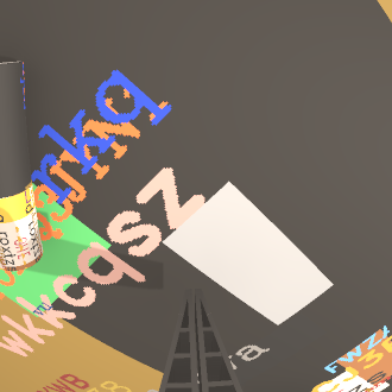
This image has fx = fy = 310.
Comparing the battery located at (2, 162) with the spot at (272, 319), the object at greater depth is the spot at (272, 319).
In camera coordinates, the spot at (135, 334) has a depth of 5.5 in.
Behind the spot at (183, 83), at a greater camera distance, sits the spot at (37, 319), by 1.6 in.
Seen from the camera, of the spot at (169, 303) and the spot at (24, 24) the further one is the spot at (169, 303).
